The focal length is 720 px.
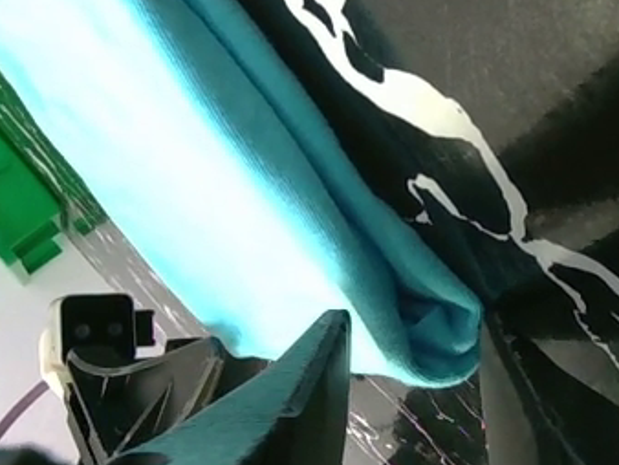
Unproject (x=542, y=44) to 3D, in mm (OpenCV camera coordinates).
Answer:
(29, -24, 87)

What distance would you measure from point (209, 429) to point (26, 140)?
0.478 meters

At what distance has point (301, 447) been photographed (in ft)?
0.289

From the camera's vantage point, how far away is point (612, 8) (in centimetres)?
7.5

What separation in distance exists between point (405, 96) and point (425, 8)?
2.1cm

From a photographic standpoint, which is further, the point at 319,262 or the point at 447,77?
the point at 319,262

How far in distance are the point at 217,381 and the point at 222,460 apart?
0.778 ft

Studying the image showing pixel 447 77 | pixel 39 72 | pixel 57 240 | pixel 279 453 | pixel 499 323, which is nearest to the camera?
pixel 279 453

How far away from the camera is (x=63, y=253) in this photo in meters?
0.828

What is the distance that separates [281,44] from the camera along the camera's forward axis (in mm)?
142

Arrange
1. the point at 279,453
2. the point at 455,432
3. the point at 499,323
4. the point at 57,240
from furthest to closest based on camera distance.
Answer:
1. the point at 57,240
2. the point at 455,432
3. the point at 499,323
4. the point at 279,453

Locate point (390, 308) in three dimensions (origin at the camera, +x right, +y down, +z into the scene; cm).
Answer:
(1.7, 1.6, 14.6)

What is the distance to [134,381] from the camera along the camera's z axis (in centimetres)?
35.4

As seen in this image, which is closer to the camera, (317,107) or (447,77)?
(447,77)

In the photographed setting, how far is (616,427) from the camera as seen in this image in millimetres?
82

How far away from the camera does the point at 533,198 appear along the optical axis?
10.9 centimetres

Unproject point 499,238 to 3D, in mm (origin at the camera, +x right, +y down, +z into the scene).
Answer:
(34, 1, 124)

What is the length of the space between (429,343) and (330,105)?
5.2 centimetres

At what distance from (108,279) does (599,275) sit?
0.678 m

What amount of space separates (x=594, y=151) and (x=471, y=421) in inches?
4.95

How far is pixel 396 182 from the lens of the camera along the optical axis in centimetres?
14.1

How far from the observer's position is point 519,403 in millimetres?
93

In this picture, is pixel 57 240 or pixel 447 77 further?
pixel 57 240
